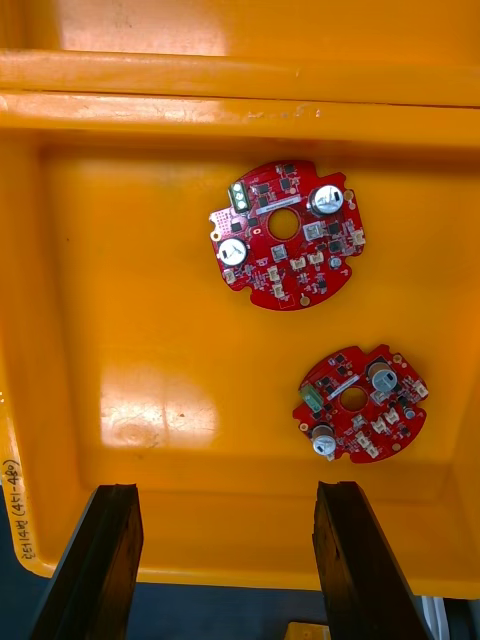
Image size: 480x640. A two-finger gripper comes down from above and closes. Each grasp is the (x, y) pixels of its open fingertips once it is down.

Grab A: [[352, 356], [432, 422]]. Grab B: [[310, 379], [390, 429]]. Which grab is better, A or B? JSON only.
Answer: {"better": "A", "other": "finger_hits_object"}

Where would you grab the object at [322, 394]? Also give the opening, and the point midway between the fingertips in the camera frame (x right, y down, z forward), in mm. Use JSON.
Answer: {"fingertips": [[320, 364], [431, 390]], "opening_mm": 84, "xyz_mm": [104, 48, 278]}

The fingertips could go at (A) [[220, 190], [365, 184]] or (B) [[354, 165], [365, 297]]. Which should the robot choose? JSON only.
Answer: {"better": "A", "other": "slips"}

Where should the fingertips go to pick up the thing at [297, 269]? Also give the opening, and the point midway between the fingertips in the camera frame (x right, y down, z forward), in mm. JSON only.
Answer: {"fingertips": [[236, 177], [251, 318]], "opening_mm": 90, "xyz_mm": [9, -37, 249]}

